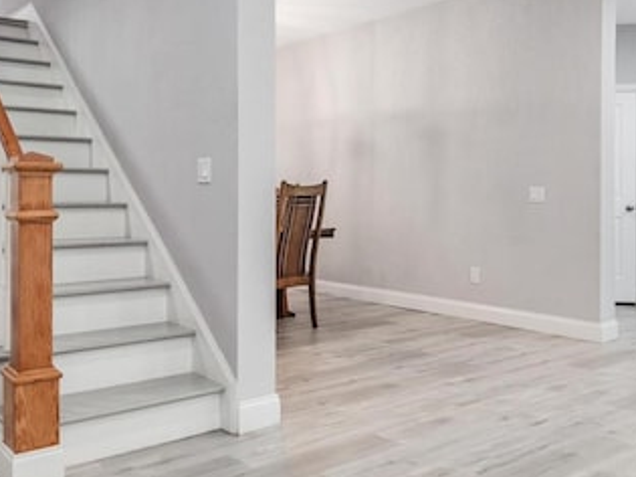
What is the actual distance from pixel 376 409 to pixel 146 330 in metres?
1.14

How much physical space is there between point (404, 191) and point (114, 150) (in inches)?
118

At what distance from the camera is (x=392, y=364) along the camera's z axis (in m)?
4.21

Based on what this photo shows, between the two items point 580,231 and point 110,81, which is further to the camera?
point 580,231

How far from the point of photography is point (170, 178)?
11.3ft

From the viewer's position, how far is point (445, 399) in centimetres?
354

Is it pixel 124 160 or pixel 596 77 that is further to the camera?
pixel 596 77

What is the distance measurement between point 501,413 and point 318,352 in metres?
1.42

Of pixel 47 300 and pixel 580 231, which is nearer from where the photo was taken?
pixel 47 300

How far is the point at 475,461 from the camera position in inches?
108

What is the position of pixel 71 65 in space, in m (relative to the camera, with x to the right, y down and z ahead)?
(-1.64, -1.15, 4.50)

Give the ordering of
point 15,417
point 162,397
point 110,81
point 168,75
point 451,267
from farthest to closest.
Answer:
1. point 451,267
2. point 110,81
3. point 168,75
4. point 162,397
5. point 15,417

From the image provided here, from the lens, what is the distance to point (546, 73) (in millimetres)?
5222

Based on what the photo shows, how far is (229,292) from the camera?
9.94ft

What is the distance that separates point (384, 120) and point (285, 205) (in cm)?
203

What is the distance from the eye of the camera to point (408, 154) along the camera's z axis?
20.5 ft

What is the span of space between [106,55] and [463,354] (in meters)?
2.86

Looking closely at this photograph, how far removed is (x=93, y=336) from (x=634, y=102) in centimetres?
572

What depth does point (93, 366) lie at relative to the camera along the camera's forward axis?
292 centimetres

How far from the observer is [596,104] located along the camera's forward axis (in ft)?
16.2

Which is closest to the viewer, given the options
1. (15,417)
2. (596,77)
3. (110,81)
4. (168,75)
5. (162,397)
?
(15,417)

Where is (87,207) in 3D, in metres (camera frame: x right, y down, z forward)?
(-1.26, -0.17, 3.73)

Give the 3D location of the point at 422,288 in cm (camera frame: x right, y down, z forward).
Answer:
(89, 42, 615)
